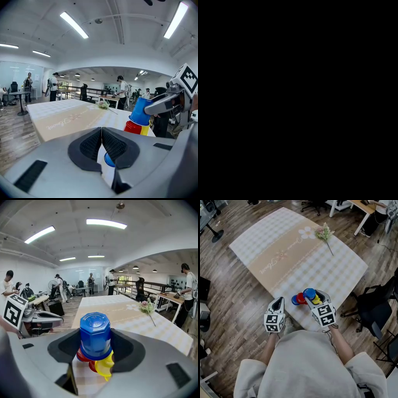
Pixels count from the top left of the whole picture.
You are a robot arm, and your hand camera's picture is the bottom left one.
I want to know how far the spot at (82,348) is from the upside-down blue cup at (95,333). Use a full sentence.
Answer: In the real scene, the spot at (82,348) and the upside-down blue cup at (95,333) are separated by 6cm, point to point.
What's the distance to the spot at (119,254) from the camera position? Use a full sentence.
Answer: Looking through the camera, the spot at (119,254) is about 354cm away.
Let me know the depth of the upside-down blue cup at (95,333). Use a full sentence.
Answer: The range from the camera to the upside-down blue cup at (95,333) is 7cm.
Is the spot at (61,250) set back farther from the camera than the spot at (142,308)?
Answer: Yes.
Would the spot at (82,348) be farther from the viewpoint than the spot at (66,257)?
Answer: No.
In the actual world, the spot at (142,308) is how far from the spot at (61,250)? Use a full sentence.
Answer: The vector from the spot at (142,308) to the spot at (61,250) has a length of 540cm.
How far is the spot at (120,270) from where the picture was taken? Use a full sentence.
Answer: The estimated depth of the spot at (120,270) from the camera is 511cm.
